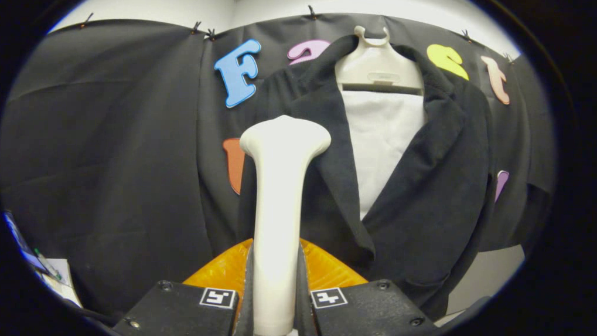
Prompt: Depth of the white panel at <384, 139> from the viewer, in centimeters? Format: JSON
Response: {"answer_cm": 23.3}

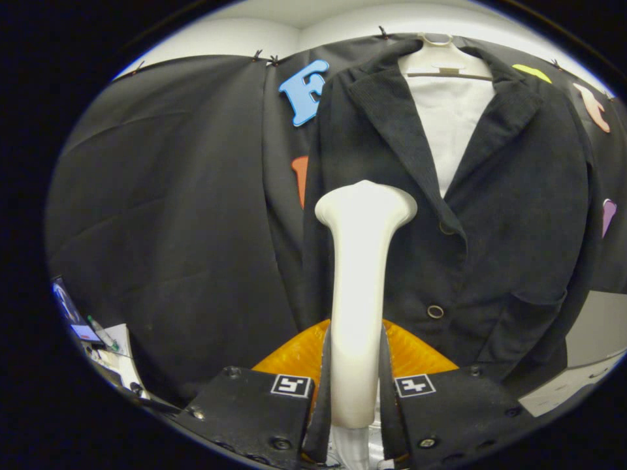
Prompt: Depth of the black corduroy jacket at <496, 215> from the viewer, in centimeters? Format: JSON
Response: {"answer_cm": 16.3}

